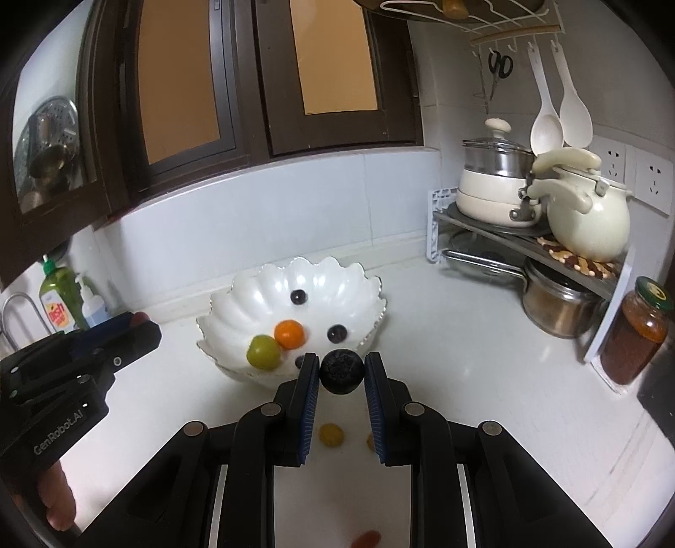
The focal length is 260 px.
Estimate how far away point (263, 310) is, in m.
0.453
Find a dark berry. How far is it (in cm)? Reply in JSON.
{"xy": [298, 297], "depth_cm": 45.9}
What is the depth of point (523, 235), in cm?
33.4
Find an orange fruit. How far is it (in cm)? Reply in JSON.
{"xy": [289, 334], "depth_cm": 35.7}
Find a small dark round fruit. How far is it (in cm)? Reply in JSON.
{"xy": [341, 373], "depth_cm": 11.1}
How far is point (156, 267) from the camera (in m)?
0.433
